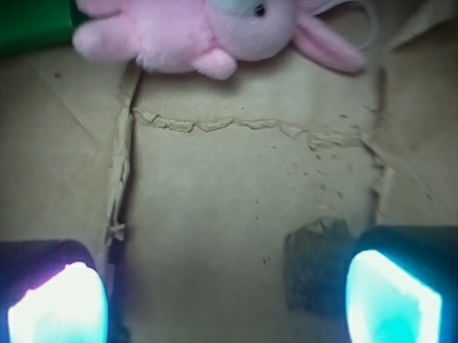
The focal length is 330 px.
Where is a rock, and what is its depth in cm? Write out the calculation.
Pixel: (317, 263)
Endpoints: (308, 311), (323, 217)
Size in pixels = sqrt((323 - 308)^2 + (311 - 217)^2) = 95 px
Real size: about 4.0 cm
Distance = focal length * real size / size in pixels = 330 * 4.0 / 95 = 13.9 cm
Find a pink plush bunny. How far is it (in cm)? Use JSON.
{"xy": [211, 8], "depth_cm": 10.8}
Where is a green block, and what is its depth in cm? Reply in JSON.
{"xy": [14, 2], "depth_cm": 13.1}
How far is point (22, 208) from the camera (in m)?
0.151
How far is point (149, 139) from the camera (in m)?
0.149
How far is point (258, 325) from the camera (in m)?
0.137
